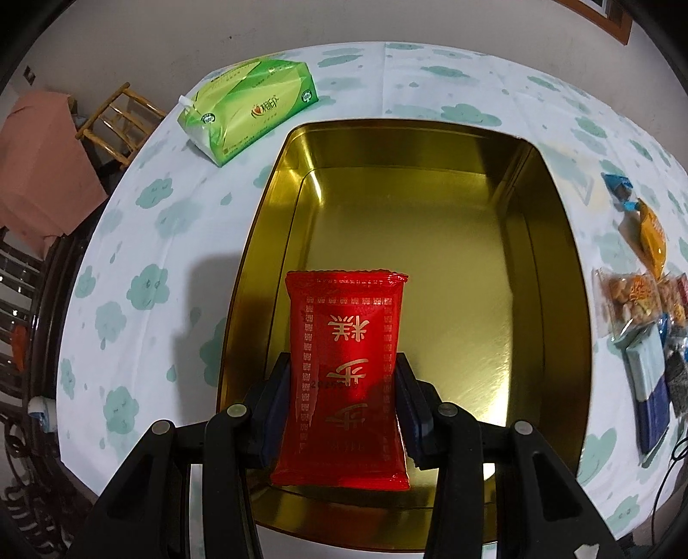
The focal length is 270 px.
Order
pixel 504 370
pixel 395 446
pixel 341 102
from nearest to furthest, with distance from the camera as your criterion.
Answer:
pixel 395 446
pixel 504 370
pixel 341 102

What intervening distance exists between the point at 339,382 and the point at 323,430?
2.2 centimetres

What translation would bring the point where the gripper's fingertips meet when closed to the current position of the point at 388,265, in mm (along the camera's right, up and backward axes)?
(29, 52, -35)

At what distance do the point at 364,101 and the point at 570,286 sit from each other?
0.856 ft

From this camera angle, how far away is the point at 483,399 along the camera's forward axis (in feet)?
0.43

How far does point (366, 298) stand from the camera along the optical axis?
10.5 cm

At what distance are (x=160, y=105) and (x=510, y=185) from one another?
1682 mm

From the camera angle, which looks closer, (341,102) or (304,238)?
(304,238)

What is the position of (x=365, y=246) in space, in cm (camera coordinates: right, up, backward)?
(1.5, 3.0, -17.3)

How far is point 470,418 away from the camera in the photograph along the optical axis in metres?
0.07

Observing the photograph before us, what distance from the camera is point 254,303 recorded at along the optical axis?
137 millimetres

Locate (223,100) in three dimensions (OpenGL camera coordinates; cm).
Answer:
(-11.7, 18.8, -19.0)

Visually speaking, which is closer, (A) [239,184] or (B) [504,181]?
(B) [504,181]

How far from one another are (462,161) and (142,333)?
0.973 feet

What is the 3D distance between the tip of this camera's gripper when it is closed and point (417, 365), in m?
0.05

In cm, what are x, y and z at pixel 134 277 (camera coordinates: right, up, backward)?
(-20.5, 1.5, -20.2)

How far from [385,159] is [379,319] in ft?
0.44

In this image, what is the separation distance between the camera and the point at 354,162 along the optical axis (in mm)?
186

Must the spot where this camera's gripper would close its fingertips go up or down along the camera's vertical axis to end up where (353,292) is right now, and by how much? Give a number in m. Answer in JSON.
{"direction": "up", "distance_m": 0.035}

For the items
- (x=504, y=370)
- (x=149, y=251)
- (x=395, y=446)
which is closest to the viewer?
(x=395, y=446)

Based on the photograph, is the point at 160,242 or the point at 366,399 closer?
the point at 366,399

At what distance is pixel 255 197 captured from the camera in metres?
0.20

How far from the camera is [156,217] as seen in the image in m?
0.22

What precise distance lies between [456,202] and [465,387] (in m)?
0.13

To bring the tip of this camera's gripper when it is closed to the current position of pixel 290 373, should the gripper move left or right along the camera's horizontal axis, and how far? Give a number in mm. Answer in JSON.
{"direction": "left", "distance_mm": 21}

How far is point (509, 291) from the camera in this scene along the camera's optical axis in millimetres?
149

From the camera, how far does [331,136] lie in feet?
0.53
